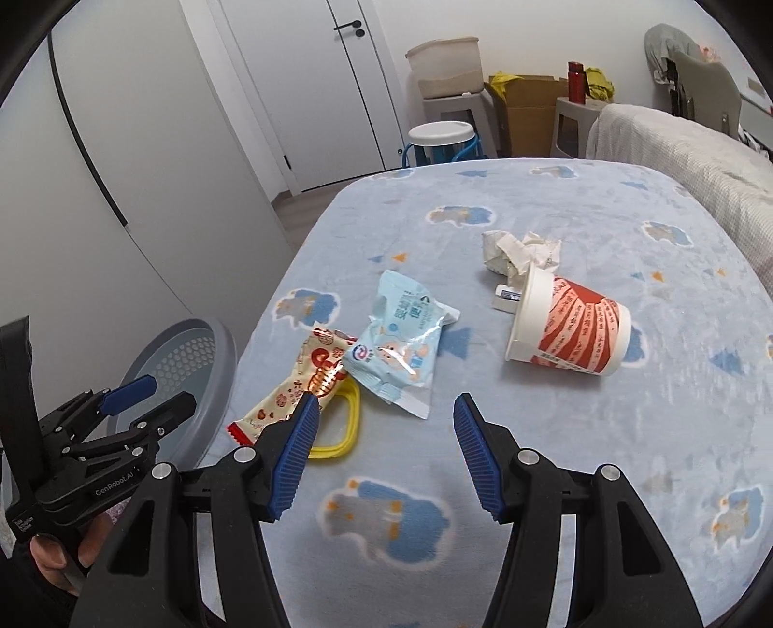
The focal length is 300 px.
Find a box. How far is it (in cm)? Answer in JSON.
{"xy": [527, 109], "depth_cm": 98.6}
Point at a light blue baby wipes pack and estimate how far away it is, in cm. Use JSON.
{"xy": [393, 356], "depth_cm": 20.6}
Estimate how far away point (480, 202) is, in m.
0.37
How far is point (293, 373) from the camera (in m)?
0.22
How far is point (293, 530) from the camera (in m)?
0.17
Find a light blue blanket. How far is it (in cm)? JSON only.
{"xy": [385, 539], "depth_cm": 15.1}
